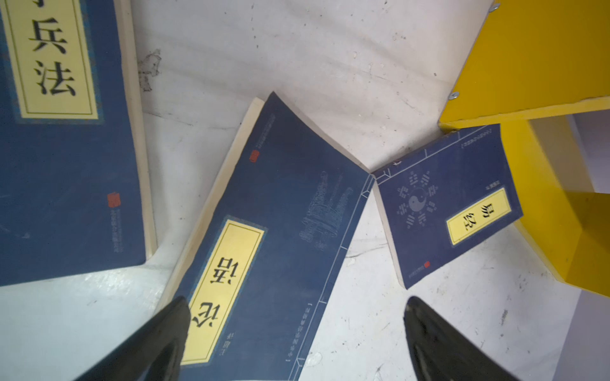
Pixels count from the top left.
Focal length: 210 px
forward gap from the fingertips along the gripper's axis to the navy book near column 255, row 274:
0.05 m
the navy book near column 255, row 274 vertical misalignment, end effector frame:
down by 0.03 m
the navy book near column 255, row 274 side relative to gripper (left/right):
left
